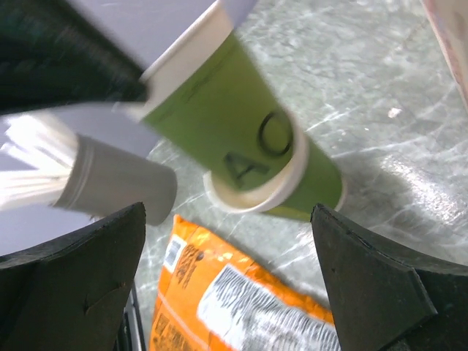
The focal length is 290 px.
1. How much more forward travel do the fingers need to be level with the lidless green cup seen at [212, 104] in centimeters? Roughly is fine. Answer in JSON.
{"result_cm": 4}
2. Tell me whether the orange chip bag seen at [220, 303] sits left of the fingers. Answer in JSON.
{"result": true}
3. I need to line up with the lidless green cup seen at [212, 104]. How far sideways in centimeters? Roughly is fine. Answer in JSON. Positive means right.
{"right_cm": -1}
